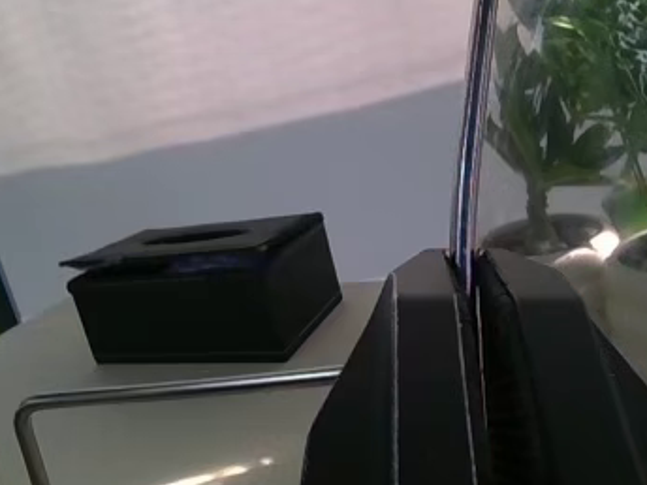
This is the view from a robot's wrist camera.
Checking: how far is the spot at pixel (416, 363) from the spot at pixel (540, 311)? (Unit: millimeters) Somewhere around 15 mm.
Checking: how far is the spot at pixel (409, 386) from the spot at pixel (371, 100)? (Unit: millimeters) Somewhere around 808 mm.
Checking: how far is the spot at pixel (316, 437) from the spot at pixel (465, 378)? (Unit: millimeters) Somewhere around 14 mm.
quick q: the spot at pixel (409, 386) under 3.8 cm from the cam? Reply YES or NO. NO.
